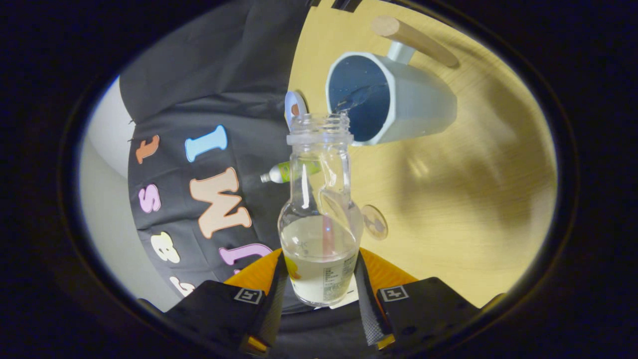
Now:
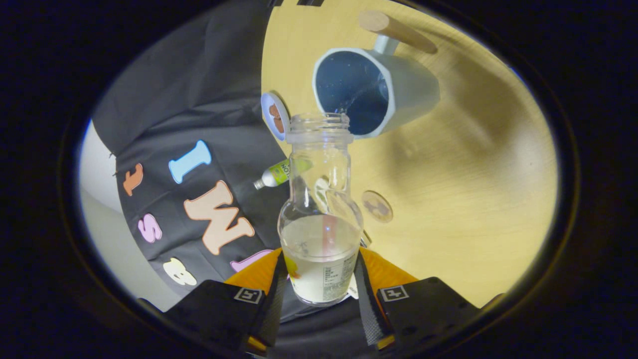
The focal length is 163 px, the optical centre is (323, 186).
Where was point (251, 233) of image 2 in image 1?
[248, 224]
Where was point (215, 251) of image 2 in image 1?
[207, 234]
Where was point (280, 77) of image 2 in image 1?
[307, 77]
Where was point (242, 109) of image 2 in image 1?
[267, 104]
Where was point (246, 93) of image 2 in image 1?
[273, 89]
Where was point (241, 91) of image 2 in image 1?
[269, 86]
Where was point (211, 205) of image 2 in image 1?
[215, 189]
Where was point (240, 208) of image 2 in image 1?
[243, 197]
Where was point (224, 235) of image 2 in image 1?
[221, 220]
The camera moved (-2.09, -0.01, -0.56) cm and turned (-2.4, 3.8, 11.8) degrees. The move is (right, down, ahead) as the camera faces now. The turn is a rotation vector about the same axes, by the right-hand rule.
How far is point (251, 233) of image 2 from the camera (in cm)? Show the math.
Match in image 1: (248, 224)
Lens distortion: too large to triangulate
Depth ~ 74.4 cm
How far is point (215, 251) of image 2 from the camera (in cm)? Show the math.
Match in image 1: (207, 234)
Lens distortion: too large to triangulate
Depth ~ 67.5 cm
